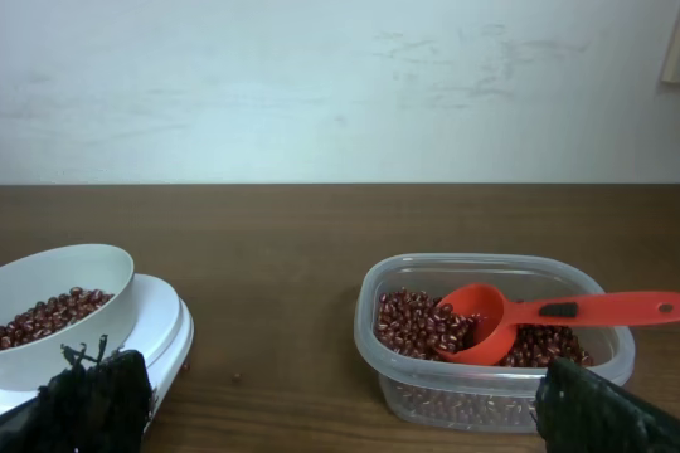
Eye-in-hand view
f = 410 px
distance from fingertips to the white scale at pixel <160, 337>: 10.1 in
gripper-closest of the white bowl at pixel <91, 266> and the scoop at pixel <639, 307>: the scoop
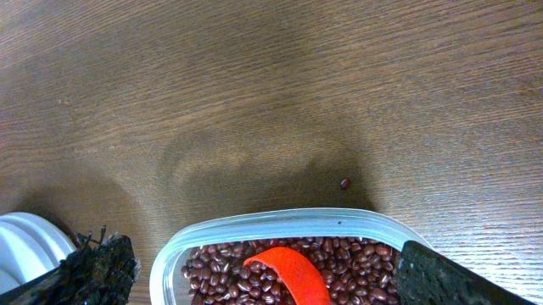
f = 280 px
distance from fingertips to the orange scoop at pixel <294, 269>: 2.6 in
